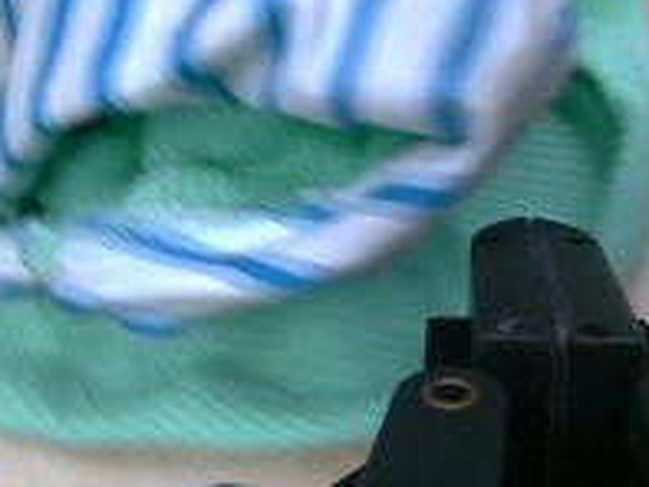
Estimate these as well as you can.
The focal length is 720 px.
**Question:** What's the range from the camera to point (594, 376)?
A. 6.9 centimeters
B. 10.2 centimeters
**Answer:** A.

**Question:** Could you check if the green cloth @ (304, 386) is closer to the camera than 5 centimeters?
A. Yes
B. No
**Answer:** B.

**Question:** Which is farther away in this picture, point (265, 166) or point (522, 222)?
A. point (522, 222)
B. point (265, 166)
**Answer:** B.

**Question:** How far away does point (485, 439) sit from the point where this was shot?
A. 2.8 centimeters
B. 6.1 centimeters
**Answer:** B.

